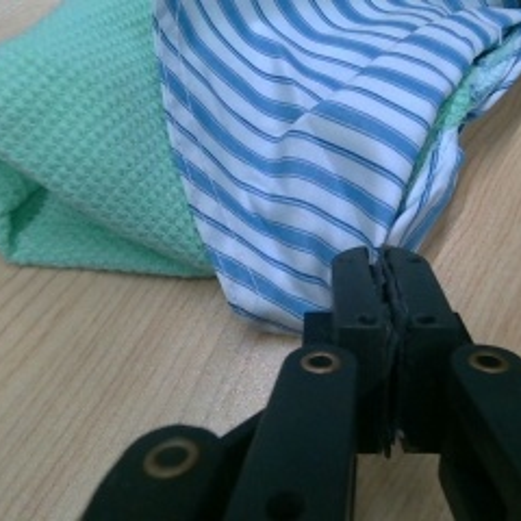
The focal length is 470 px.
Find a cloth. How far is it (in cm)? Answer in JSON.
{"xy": [42, 131], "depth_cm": 10.5}
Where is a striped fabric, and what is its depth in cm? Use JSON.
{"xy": [311, 83], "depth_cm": 12.7}
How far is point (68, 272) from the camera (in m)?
0.125
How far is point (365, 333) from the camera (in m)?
0.075
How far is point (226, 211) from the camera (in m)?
0.101
